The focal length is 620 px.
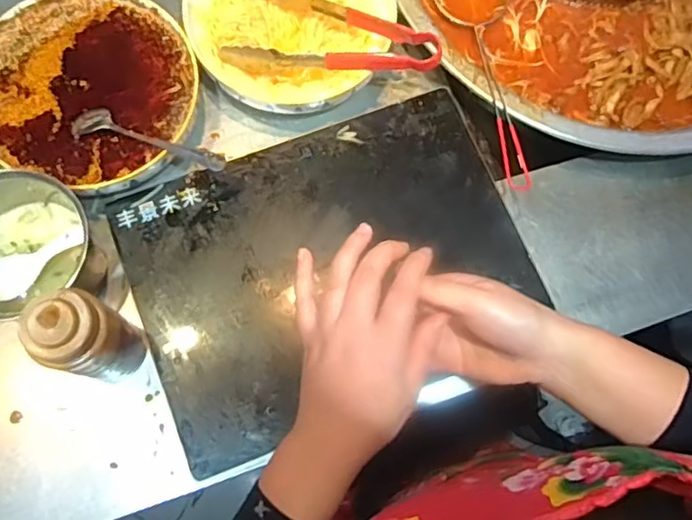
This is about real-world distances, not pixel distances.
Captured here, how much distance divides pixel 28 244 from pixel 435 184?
429mm

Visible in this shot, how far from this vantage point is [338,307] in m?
0.403

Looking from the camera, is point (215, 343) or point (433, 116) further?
point (433, 116)

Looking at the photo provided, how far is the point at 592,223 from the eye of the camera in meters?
0.697

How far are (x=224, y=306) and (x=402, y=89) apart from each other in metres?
0.323

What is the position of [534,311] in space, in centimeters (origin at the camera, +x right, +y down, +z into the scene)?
(12.5, 3.4, 41.0)

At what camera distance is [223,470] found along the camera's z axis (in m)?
0.583

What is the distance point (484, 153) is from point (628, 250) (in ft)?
0.640

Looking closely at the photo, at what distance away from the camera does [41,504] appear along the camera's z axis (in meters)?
0.584

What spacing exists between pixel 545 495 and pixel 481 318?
0.433ft

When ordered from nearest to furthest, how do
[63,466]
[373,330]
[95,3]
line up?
[373,330]
[63,466]
[95,3]

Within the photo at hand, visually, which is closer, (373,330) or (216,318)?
(373,330)

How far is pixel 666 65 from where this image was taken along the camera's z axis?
71.3 centimetres

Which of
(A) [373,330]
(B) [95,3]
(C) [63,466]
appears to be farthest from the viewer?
(B) [95,3]

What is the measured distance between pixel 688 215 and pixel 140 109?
2.044 ft

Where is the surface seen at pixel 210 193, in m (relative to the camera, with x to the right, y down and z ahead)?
(-0.143, -0.070, 0.653)

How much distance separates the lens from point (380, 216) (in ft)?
2.143

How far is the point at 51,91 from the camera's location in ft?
2.130

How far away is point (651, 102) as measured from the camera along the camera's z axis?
0.705 meters

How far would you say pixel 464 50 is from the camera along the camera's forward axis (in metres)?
0.707

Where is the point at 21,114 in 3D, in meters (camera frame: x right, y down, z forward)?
(-0.335, -0.150, 0.637)

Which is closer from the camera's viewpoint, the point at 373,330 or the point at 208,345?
the point at 373,330

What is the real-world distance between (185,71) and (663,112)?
536mm
